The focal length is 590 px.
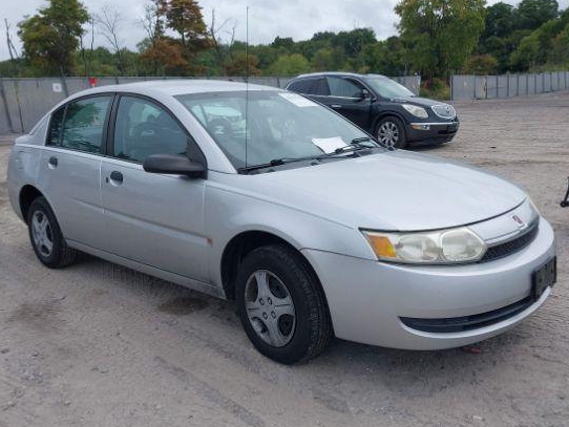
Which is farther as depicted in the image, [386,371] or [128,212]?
[128,212]

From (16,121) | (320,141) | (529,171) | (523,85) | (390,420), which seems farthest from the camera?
(523,85)

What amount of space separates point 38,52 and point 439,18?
38.0 metres

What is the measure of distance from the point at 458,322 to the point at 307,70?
226ft

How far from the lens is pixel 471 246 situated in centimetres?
297

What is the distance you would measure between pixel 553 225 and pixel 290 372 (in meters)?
4.03

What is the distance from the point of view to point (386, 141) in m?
12.3

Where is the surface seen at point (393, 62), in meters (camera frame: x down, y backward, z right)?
(-16.22, -63.88, 11.66)

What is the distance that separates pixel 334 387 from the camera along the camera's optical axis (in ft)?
10.5

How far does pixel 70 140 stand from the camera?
4.88 metres

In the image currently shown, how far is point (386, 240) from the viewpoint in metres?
2.91

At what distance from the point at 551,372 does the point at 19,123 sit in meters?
21.8

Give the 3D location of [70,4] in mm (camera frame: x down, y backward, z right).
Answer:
(-11702, -33190, -11971)

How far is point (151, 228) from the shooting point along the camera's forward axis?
3.99 meters

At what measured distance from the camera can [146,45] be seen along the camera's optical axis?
138 feet

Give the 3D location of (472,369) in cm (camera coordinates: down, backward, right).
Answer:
(87, -330, 105)

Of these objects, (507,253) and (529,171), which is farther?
(529,171)

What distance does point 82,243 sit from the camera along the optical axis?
479 centimetres

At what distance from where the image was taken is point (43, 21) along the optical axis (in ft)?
110

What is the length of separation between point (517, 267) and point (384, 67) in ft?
216

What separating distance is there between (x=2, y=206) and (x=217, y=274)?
232 inches

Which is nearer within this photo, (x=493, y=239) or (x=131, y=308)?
(x=493, y=239)

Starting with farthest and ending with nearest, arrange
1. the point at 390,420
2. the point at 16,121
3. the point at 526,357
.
the point at 16,121
the point at 526,357
the point at 390,420
